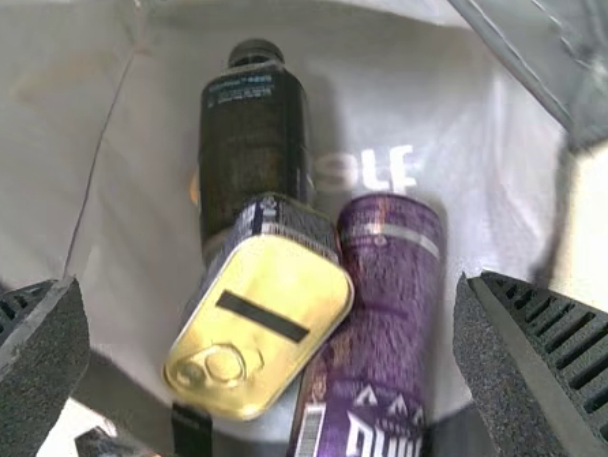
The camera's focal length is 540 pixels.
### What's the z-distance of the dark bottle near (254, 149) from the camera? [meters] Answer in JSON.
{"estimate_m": 0.300}

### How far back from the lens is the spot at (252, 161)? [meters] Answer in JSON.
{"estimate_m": 0.296}

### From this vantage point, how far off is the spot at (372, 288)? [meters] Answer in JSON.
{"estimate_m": 0.244}

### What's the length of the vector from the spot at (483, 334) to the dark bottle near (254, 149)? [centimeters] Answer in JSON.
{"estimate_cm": 22.1}

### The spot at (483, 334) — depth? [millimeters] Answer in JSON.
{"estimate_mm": 98}

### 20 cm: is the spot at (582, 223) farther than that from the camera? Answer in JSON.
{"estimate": true}

